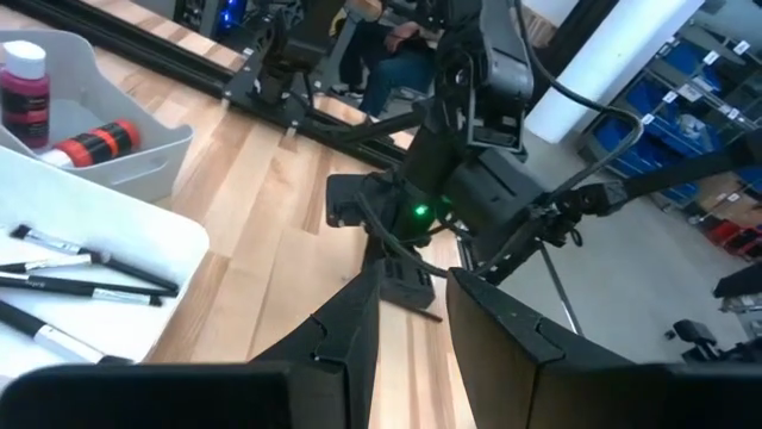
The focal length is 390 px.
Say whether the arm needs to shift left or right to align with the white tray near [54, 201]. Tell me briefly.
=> It's left for the white tray near [54, 201].
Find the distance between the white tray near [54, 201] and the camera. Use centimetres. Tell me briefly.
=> The white tray near [54, 201] sits about 30.5 centimetres away.
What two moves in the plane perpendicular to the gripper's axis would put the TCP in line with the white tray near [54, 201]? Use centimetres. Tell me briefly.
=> Shift 27.5 centimetres left and 3.7 centimetres down.
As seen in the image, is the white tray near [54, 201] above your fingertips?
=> Yes.
